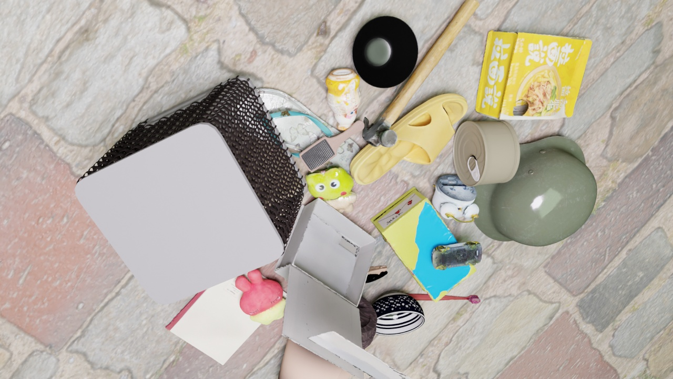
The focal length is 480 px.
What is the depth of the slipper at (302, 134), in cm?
89.7
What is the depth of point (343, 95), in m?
0.860
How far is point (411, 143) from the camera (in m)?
0.881
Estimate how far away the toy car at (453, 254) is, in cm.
97.1
